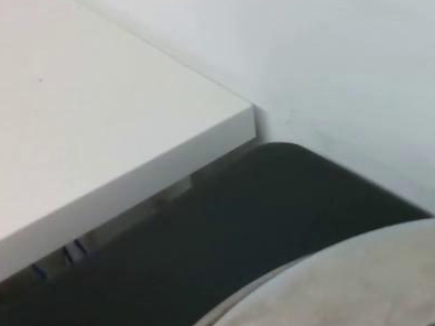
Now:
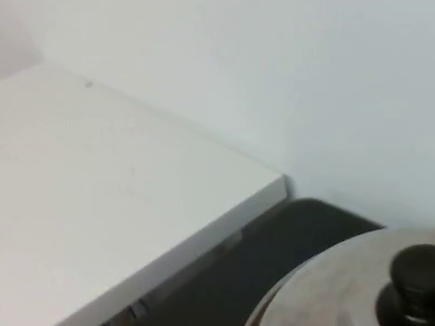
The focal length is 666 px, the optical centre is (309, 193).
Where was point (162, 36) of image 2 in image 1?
out of view
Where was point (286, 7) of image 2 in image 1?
out of view
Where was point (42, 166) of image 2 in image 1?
out of view
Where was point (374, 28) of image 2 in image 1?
out of view
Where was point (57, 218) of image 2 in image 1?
out of view
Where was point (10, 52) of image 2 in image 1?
out of view
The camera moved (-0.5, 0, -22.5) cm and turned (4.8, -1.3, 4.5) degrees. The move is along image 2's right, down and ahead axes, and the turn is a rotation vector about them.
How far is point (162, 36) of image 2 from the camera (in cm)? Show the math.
Match in image 1: out of view, so can't triangulate
Estimated depth ≈ 80.3 cm
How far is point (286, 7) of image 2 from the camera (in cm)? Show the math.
Match in image 1: out of view, so can't triangulate
Estimated depth ≈ 63.4 cm
